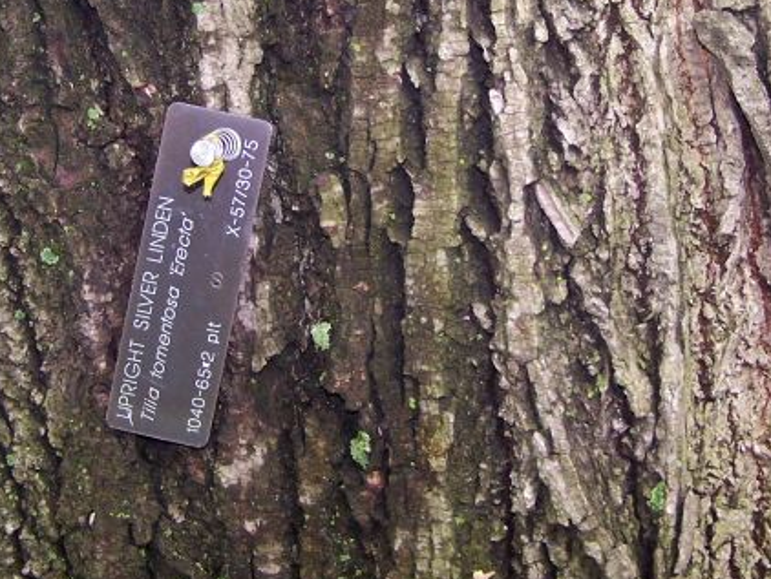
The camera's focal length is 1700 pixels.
Question: Estimate the true distance between the surface at (8,44) and the black metal tag located at (187,274).
Answer: 90 mm.

Question: Give me the depth of the black metal tag.
Answer: 528 mm.

Question: Checking: how far is the surface at (8,125) from my camera right now?
Answer: 524 mm.

